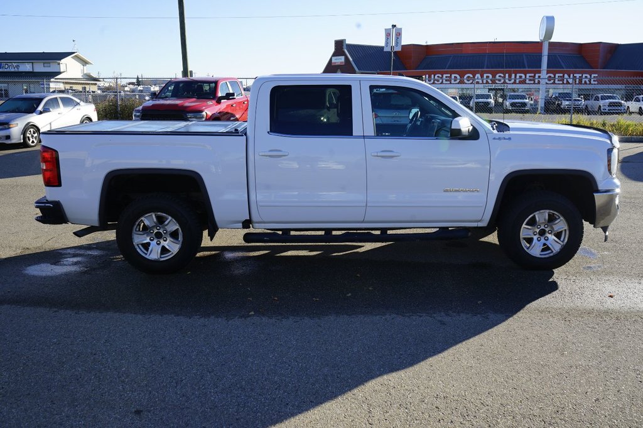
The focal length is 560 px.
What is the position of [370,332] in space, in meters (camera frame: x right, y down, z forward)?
(0.39, 0.95, 4.48)

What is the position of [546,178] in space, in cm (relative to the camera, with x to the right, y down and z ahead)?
(241, -38, 597)

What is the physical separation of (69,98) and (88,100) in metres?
7.29

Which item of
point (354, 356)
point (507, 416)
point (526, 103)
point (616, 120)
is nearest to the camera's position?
point (507, 416)

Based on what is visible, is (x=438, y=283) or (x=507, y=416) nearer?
(x=507, y=416)

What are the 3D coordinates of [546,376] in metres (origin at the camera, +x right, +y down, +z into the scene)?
(1.55, 1.11, 3.83)

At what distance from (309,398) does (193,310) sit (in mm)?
1775

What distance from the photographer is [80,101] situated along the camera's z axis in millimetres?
18016

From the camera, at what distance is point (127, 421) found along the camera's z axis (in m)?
3.29

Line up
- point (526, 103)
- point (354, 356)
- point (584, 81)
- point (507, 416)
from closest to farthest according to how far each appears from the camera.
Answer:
point (507, 416) → point (354, 356) → point (526, 103) → point (584, 81)

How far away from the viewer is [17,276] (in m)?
5.81

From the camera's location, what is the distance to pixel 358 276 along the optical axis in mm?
5824

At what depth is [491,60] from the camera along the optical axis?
57969 millimetres

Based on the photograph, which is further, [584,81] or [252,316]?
[584,81]

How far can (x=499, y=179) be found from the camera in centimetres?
561

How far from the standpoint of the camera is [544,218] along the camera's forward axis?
5.80m

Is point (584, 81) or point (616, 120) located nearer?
point (616, 120)

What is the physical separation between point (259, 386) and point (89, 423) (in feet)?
3.42

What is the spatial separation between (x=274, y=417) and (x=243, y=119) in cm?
1478

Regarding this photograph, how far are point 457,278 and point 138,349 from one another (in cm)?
320

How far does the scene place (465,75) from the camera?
50.7 metres

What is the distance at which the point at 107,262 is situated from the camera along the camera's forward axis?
631cm

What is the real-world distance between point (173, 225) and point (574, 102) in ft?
131
